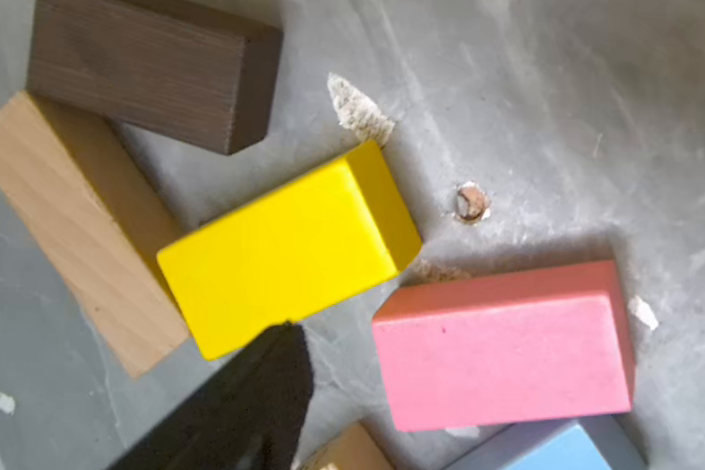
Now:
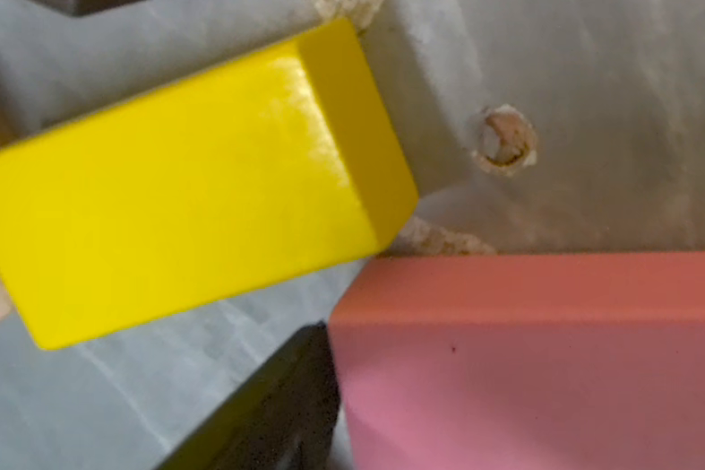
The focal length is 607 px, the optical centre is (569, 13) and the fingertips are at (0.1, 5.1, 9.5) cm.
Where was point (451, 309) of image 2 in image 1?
[442, 310]
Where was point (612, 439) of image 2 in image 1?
[541, 382]
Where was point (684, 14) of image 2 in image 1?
[563, 117]
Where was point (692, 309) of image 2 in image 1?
[582, 293]
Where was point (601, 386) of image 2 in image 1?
[532, 347]
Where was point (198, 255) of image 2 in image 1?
[293, 290]
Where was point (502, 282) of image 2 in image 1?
[473, 291]
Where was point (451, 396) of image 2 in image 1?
[444, 364]
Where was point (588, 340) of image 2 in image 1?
[521, 317]
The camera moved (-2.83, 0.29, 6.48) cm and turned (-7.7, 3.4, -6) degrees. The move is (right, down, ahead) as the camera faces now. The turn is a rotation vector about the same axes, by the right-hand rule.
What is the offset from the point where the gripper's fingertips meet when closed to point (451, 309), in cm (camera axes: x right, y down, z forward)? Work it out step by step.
In image 1: (442, 310)
Lens distortion: small, but non-square pixels can throw off triangulation
Depth by eye ≈ 8.7 cm
Right of the camera ≈ -1.7 cm
Down from the camera ≈ 3.9 cm
Offset = (right, down, depth) − fingertips = (-1.7, 3.9, 8.7) − (0.1, 5.1, 9.5) = (-1.8, -1.2, -0.8) cm
Would the fingertips close on that exact spot? maybe
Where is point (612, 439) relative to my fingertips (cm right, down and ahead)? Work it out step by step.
In image 1: (541, 382)
Lens distortion: small
With the camera's turn undone = (541, 382) rotated by (7.7, -3.4, 6) degrees = (476, 274)
Shift in y = 274 − 439 = -165 px
Pixels from centre = 274 − 13 = 261 px
Depth = (focal length × move down − pixels from centre × move ahead) ÷ shift = (607 × 0.29 − 261 × 6.48) ÷ (-165) = (176.03 − 1691.28) ÷ (-165) = -1515.25 ÷ (-165) = 9.2 cm
Right of the camera ≈ 0.6 cm
Down from the camera ≈ 6.0 cm
Offset = (right, down, depth) − fingertips = (0.6, 6.0, 9.2) − (0.1, 5.1, 9.5) = (0.5, 0.9, -0.3) cm
Would the fingertips close on that exact spot? yes
